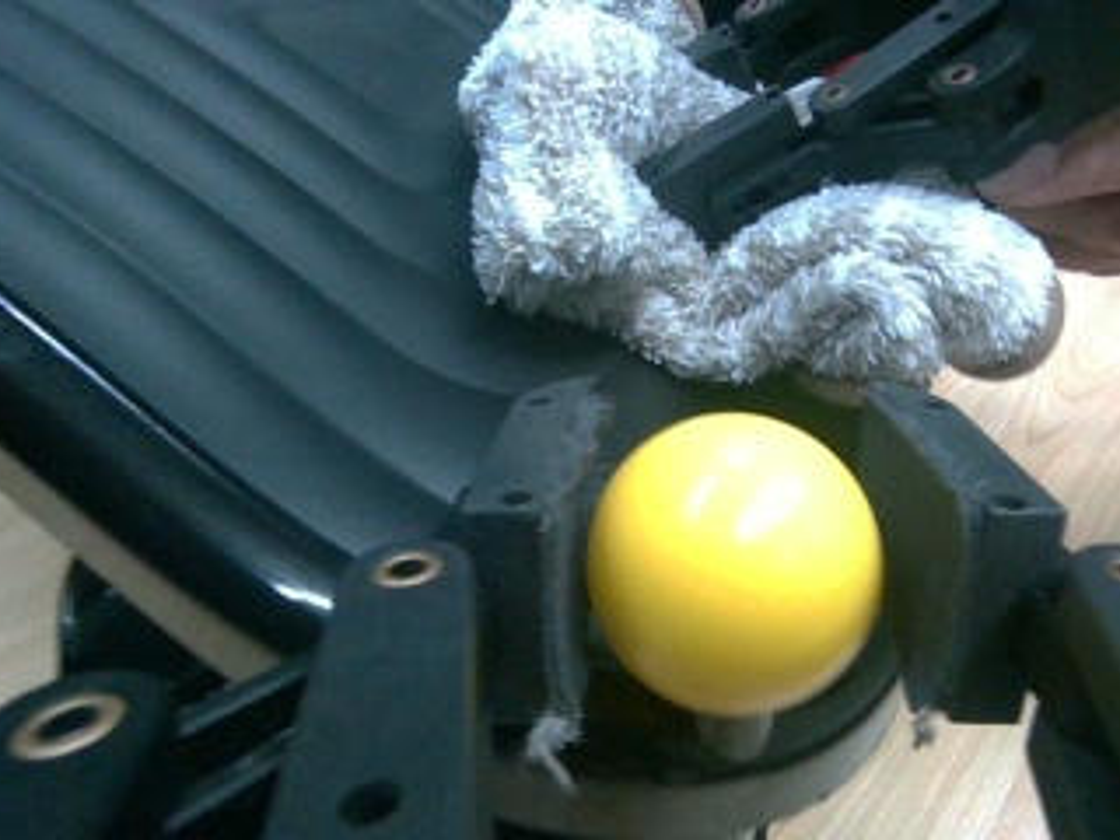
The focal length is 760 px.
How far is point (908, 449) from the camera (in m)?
0.084
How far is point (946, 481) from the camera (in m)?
0.075
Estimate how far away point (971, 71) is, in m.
0.136
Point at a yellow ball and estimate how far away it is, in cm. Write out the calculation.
Position in the image: (733, 565)
Opposite edges: (600, 498), (869, 633)
Apparent size = sqrt((869 - 600)^2 + (633 - 498)^2) = 301 px
Physical size ≈ 3.1 cm
Depth = focal length * physical size / apparent size = 760 * 3.1 / 301 = 7.8 cm
